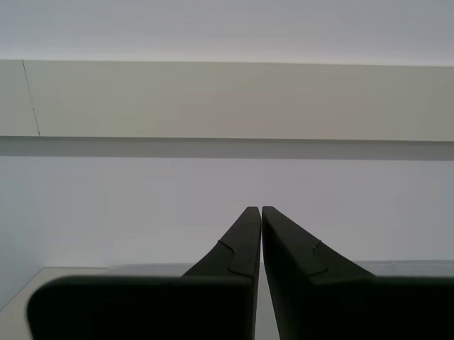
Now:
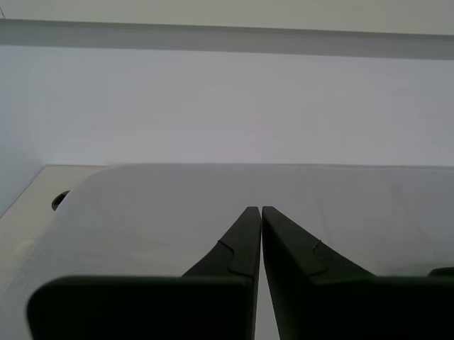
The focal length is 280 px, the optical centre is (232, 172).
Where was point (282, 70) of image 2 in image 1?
[276, 169]
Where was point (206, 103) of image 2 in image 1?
[206, 200]
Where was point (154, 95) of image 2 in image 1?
[159, 194]
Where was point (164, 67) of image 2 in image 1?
[169, 169]
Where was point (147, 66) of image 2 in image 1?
[154, 168]
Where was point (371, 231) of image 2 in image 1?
hidden
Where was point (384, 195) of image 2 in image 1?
hidden
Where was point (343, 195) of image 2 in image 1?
hidden
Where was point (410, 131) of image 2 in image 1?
[404, 221]
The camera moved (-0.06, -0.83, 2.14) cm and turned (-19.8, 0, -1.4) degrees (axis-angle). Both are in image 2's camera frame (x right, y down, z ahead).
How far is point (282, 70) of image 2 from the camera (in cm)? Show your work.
Same point in image 1: (276, 169)
Lens distortion: small
Without the rotation = (276, 169) rotated by (19.8, 0, 1.4) degrees = (280, 69)
Shift in x = 280 − 282 = -2 px, too small to triangulate
Depth ≈ 50.5 cm
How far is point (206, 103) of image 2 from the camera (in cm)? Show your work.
Same point in image 1: (206, 200)
Lens distortion: small
Without the rotation = (206, 200) rotated by (19.8, 0, 1.4) degrees = (206, 101)
Shift in y = 101 − 103 = -2 px, too small to triangulate
Depth ≈ 54.5 cm
